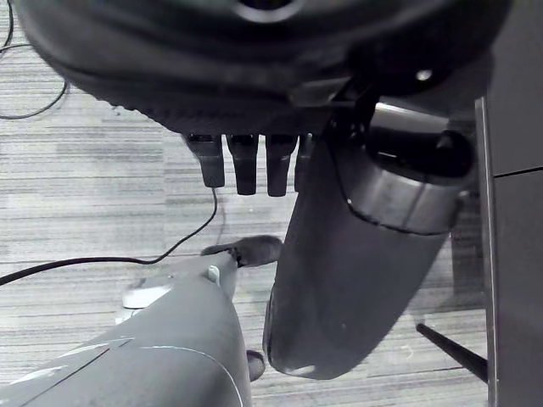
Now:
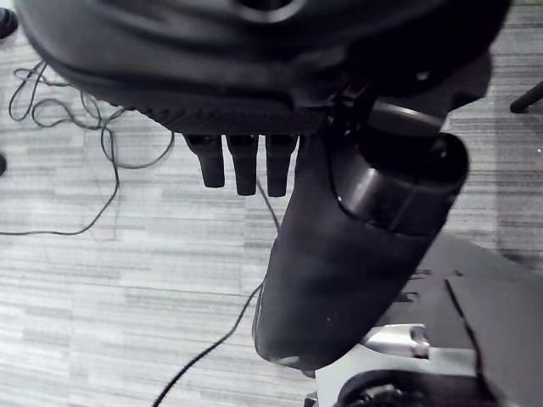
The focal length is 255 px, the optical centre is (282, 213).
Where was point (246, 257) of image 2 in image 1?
[168, 215]
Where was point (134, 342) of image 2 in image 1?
[35, 325]
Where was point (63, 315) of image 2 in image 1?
out of view
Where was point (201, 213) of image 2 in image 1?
[109, 169]
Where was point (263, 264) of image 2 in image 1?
[188, 221]
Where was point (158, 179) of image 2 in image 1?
[50, 132]
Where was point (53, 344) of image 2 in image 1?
out of view
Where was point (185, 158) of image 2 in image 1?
[84, 107]
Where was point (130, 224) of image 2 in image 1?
[16, 187]
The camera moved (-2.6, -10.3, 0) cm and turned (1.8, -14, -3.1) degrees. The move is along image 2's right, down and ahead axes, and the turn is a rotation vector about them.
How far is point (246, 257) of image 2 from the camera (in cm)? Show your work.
Match in image 1: (168, 215)
Lens distortion: small
Without the rotation = (168, 215) rotated by (-1.8, 14, 3.1) degrees = (236, 219)
Shift in y = 219 - 257 = -38 px
Pixels from centre = 219 - 213 = 6 px
Depth = (focal length · move down - pixels from centre · move ahead) / shift = (255 · (-10.3) - 6 · 0) / (-38) = (-2626.5 - 0) / (-38) = -2626.5 / (-38) = 69.1 cm
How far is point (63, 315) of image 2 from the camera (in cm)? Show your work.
Match in image 1: out of view, so can't triangulate
Depth ≈ 76.3 cm
